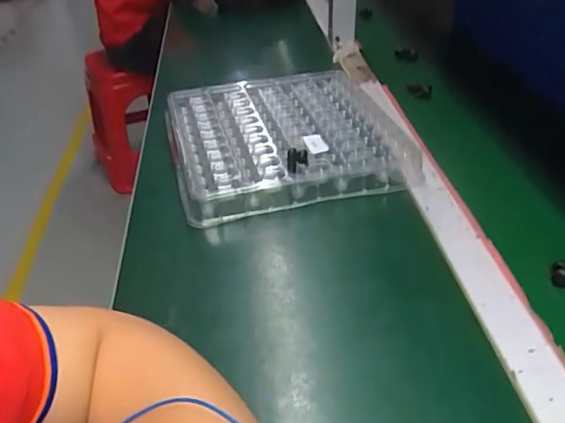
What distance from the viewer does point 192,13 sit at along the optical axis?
3.542ft

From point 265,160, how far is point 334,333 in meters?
0.225

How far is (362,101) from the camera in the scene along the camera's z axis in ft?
2.181

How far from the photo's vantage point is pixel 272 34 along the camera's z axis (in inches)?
42.71

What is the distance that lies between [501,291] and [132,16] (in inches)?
41.98

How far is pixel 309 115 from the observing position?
645 millimetres

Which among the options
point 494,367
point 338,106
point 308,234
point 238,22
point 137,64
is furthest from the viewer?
point 137,64

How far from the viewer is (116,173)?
164.8 centimetres

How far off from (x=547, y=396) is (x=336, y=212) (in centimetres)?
25.2

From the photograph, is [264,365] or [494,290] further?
[494,290]

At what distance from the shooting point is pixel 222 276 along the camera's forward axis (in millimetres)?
460

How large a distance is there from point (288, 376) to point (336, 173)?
24.1 centimetres

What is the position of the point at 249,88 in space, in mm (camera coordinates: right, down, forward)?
(-44, -164, 687)

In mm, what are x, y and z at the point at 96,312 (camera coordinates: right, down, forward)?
(-120, 65, 328)

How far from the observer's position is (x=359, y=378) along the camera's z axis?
1.236 feet

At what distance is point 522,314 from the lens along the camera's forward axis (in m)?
0.417

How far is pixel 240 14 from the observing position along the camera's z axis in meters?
0.992

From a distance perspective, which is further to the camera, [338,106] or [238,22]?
[238,22]

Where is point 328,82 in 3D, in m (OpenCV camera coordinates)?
(0.063, -0.178, 0.709)

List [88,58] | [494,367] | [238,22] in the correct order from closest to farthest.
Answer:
[494,367] → [238,22] → [88,58]

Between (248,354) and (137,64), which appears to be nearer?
(248,354)

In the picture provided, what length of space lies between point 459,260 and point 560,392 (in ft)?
0.468

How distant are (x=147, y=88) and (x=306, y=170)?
3.174 feet
